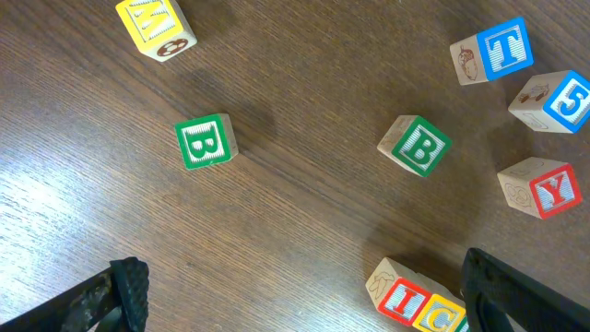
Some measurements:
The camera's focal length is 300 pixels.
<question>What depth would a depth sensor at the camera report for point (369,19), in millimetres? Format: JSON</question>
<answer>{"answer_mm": 207}</answer>
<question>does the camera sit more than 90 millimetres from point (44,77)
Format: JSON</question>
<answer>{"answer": true}</answer>
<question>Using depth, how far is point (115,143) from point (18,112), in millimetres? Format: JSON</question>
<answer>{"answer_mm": 69}</answer>
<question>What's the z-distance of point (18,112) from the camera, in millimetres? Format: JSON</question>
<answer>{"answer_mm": 210}</answer>
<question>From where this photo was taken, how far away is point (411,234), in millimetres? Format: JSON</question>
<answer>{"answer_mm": 234}</answer>
